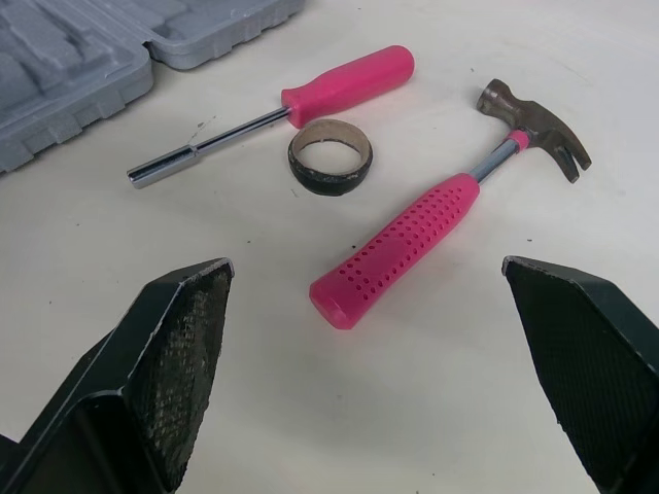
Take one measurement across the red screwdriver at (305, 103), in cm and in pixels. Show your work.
True span ≈ 16.9 cm
Edge pixels: (130, 179), (413, 57)
Apparent span = √((413 - 130)² + (179 - 57)²) = 308 px
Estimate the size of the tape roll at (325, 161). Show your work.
True span ≈ 4.2 cm
Edge pixels: (302, 185), (358, 129)
Apparent span = √((358 - 302)² + (185 - 129)²) = 79 px
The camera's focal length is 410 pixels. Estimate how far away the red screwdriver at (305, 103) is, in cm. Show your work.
Depth = focal length · true span / apparent span = 410 · 16.9 / 308 = 22.5 cm
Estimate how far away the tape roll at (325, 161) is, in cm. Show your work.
Depth = focal length · true span / apparent span = 410 · 4.2 / 79 = 21.8 cm
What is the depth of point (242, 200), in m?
0.192
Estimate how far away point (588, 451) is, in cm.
6.9
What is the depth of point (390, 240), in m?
0.172
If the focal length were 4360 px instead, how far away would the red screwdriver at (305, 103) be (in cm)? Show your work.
Depth = focal length · true span / apparent span = 4360 · 16.9 / 308 = 239.2 cm
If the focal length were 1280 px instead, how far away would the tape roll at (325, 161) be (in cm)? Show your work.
Depth = focal length · true span / apparent span = 1280 · 4.2 / 79 = 68.1 cm
